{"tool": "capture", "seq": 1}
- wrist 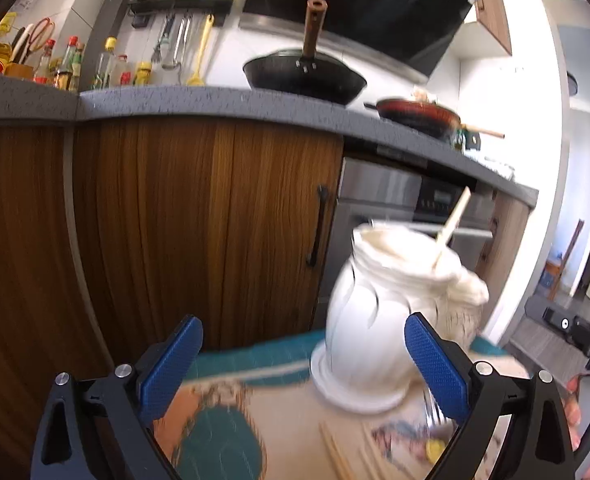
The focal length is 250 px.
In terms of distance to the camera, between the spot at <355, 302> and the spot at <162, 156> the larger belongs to the spot at <162, 156>.
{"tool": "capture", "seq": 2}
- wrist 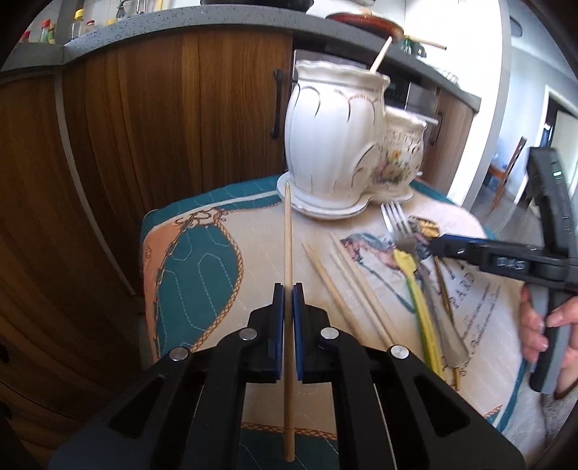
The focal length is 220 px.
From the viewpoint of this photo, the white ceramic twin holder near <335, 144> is 0.161m away.
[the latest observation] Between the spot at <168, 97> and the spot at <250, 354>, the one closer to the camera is the spot at <250, 354>.
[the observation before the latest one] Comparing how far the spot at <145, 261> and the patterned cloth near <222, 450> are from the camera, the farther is the spot at <145, 261>.
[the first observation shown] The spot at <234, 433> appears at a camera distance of 0.151m.
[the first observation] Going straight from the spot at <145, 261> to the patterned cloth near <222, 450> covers 0.338m.
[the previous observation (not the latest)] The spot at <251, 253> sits 0.435m from the camera.
